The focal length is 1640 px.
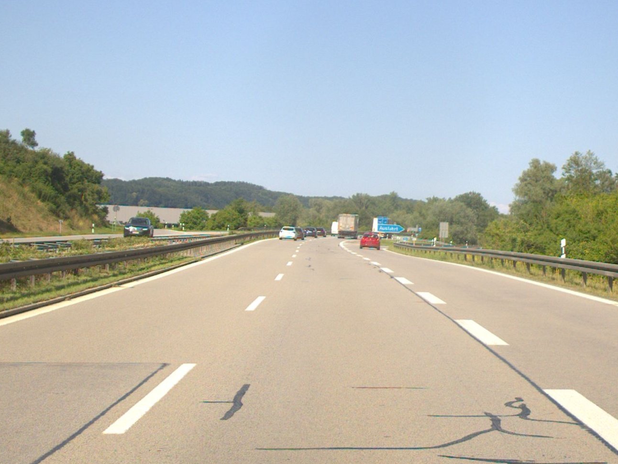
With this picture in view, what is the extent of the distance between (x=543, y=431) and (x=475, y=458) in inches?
67.3

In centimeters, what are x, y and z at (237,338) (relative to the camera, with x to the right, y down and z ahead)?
(-97, 142, 2210)

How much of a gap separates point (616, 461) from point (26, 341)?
1221 cm

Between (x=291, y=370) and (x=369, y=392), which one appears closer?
(x=369, y=392)

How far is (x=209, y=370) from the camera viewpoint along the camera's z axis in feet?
57.4

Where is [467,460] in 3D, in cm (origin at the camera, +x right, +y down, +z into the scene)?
(105, 150, 1082)

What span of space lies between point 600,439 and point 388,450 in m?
1.69

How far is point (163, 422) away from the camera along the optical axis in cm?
1279

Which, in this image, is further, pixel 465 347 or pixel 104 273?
pixel 104 273

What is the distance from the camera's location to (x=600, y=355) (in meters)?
19.8

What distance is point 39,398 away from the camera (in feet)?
47.7

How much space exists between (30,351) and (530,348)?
20.5 ft

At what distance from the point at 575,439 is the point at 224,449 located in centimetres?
258

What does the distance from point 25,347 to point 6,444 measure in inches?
356

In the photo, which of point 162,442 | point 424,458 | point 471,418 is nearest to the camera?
point 424,458

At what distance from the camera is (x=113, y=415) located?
43.6 ft

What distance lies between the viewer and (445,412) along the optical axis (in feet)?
44.7

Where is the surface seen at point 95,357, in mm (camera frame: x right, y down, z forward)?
(-2451, 1432, 18910)

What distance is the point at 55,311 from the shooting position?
2823 cm

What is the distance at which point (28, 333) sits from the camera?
22911 millimetres

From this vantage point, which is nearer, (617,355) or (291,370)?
(291,370)

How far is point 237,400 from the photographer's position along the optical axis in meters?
14.4

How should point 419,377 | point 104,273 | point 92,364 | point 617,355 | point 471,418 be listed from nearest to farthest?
point 471,418 < point 419,377 < point 92,364 < point 617,355 < point 104,273
